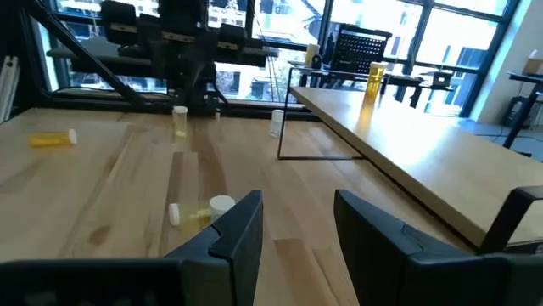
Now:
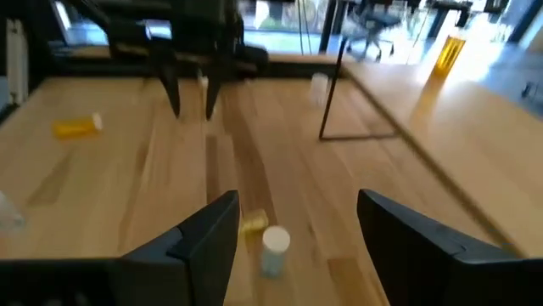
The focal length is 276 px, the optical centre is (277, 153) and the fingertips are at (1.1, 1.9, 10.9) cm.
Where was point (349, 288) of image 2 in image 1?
[293, 260]
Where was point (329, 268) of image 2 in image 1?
[276, 246]
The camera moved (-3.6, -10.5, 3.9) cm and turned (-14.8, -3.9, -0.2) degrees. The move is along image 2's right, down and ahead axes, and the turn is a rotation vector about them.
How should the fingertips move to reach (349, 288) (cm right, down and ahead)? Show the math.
Match in image 1: (293, 260)
Lens distortion: small
Corrected for the turn = (293, 260) rotated by (14.8, 3.9, 0.2) degrees = (310, 184)
Disparity in y = 184 - 288 = -104 px
Pixels from centre = 184 - 153 = 31 px
Depth = (focal length * move down - pixels from centre * move ahead) / disparity = (276 * (-10.5) - 31 * 3.9) / (-104) = (-2898 - 120.9) / (-104) = -3018.9 / (-104) = 29.0 cm
Right of the camera = (x - centre x) * depth / focal length = (349 - 277) * 29.0 / 276 = 7.6 cm
Down from the camera = (y - centre y) * depth / focal length = (288 - 153) * 29.0 / 276 = 14.2 cm
From the fingertips = (right, down, depth) - fingertips = (7.6, 14.2, 29.0) - (1.1, 1.9, 10.9) = (6.5, 12.3, 18.1) cm
Between the fingers? no
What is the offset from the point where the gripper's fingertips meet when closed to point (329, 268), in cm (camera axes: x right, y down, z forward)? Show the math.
Match in image 1: (276, 246)
Lens distortion: small
Corrected for the turn = (276, 246) rotated by (14.8, 3.9, 0.2) degrees = (294, 172)
Disparity in y = 172 - 268 = -96 px
Pixels from centre = 172 - 153 = 19 px
Depth = (focal length * move down - pixels from centre * move ahead) / disparity = (276 * (-10.5) - 19 * 3.9) / (-96) = (-2898 - 74.1) / (-96) = -2972.1 / (-96) = 31.0 cm
Right of the camera = (x - centre x) * depth / focal length = (329 - 277) * 31.0 / 276 = 5.8 cm
Down from the camera = (y - centre y) * depth / focal length = (268 - 153) * 31.0 / 276 = 12.9 cm
From the fingertips = (right, down, depth) - fingertips = (5.8, 12.9, 31.0) - (1.1, 1.9, 10.9) = (4.7, 11.0, 20.1) cm
Between the fingers? no
